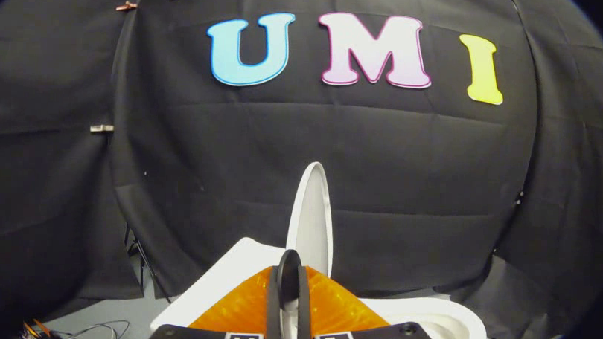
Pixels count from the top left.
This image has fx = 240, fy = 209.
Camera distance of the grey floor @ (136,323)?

Approx. 32.9 inches

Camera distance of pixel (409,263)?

Approx. 30.6 inches

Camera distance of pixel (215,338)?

Approx. 2.3 inches

